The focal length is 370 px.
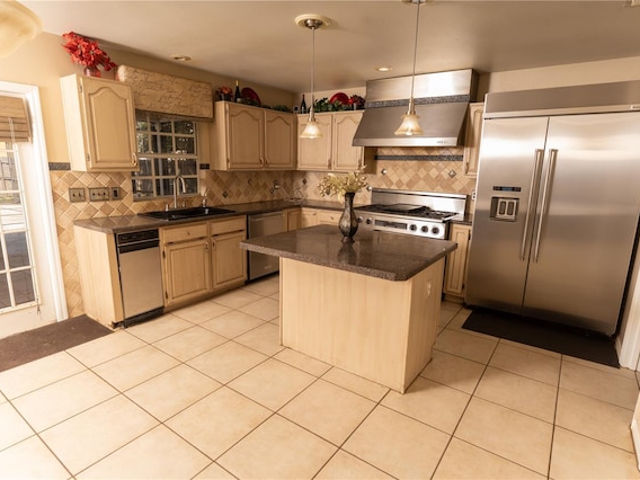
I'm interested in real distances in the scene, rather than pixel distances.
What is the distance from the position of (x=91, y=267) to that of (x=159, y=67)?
2.09 metres

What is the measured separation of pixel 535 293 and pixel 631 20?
2152mm

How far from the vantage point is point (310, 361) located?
2.76 m

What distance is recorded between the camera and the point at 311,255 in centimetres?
230

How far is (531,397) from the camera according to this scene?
2.39m

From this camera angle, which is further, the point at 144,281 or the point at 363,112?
the point at 363,112

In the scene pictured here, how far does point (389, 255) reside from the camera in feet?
7.64

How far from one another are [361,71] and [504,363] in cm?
317

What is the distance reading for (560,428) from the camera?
6.90 feet

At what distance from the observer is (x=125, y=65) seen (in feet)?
10.9

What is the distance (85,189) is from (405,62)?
10.6ft

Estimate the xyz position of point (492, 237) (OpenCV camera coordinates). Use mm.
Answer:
(1635, -26, 3484)

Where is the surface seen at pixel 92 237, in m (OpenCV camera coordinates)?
(-1.93, -0.02, 3.11)

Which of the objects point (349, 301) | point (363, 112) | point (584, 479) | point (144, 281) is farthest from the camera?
point (363, 112)

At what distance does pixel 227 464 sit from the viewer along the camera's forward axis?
5.95 ft

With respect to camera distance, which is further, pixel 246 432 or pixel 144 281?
pixel 144 281

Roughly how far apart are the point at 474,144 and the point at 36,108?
13.1ft

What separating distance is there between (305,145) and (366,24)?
2.40 m

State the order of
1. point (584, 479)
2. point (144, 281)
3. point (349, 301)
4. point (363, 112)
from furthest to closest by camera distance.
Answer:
point (363, 112)
point (144, 281)
point (349, 301)
point (584, 479)

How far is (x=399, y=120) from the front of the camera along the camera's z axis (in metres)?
4.12

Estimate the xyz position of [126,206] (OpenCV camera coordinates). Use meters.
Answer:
(-1.92, -0.33, 3.64)

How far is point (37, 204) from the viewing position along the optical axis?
3103mm
